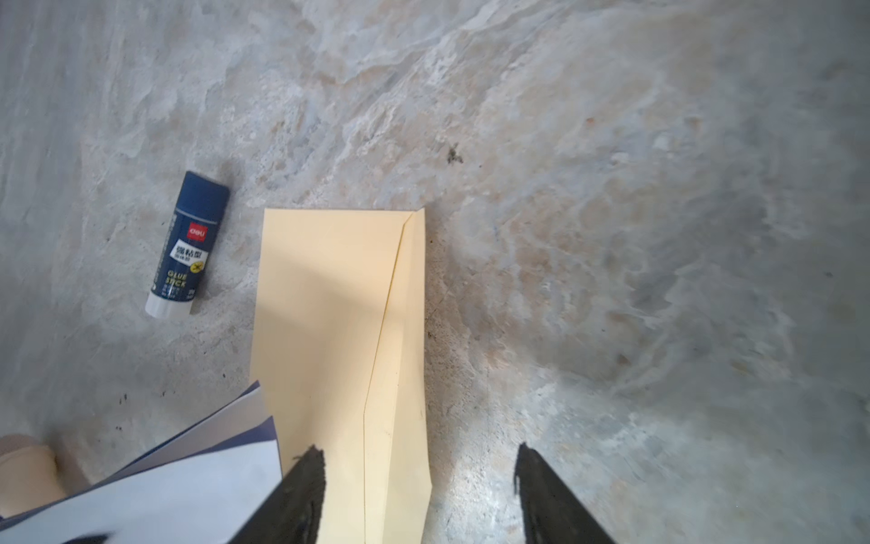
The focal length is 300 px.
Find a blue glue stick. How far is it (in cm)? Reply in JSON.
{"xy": [204, 197], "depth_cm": 20.3}
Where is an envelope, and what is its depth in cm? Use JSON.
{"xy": [336, 350], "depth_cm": 18.6}
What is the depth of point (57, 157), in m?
0.31
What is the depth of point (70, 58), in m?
0.30
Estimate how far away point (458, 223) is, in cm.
16.2
